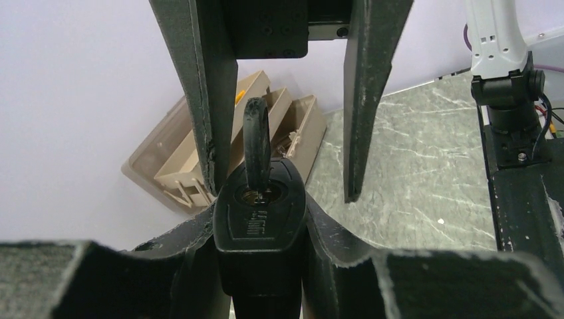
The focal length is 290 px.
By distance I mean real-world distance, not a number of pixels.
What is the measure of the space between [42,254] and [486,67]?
546 mm

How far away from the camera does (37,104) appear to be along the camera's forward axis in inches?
23.53

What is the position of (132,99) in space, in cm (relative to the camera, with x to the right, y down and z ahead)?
(-39.5, -16.5, 75.8)

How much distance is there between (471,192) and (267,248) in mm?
529

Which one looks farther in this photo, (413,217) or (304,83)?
(304,83)

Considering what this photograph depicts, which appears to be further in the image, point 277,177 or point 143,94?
point 143,94

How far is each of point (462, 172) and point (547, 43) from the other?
0.381 m

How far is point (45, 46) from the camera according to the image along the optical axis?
62.2 centimetres

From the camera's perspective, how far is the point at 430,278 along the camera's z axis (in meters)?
0.033

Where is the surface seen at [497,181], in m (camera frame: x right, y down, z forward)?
(0.360, 0.034, 0.474)

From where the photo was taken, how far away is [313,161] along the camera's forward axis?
79.3cm

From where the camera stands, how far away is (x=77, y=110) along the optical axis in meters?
0.654

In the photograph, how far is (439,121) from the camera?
0.641m

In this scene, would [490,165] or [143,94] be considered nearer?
[490,165]

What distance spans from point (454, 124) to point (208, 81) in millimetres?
644

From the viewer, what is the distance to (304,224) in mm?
87

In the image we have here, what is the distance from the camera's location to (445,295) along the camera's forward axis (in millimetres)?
32

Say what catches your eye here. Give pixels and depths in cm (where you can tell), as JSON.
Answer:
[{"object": "black lock", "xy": [261, 266]}, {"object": "key", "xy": [257, 143], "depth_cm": 8.7}]
